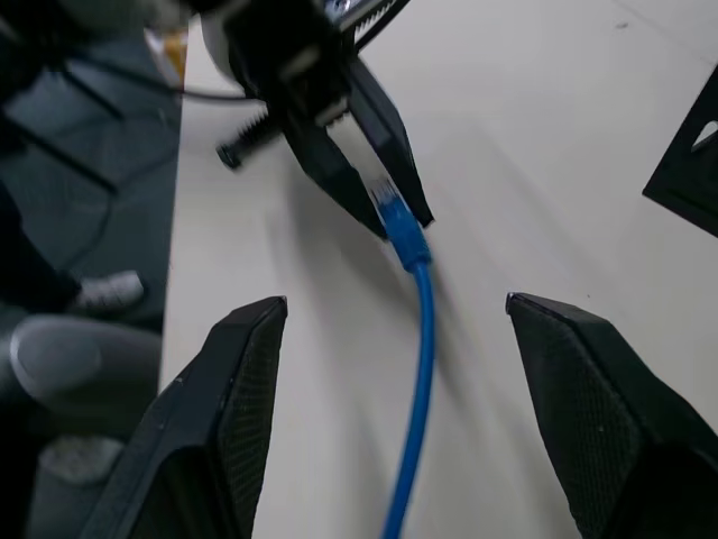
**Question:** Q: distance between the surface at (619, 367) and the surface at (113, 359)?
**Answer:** 401 millimetres.

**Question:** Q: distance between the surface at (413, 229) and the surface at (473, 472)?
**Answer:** 89 millimetres.

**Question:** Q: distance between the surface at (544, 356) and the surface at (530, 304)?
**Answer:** 12 millimetres.

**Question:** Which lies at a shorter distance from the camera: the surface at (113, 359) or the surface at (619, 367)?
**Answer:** The surface at (619, 367).

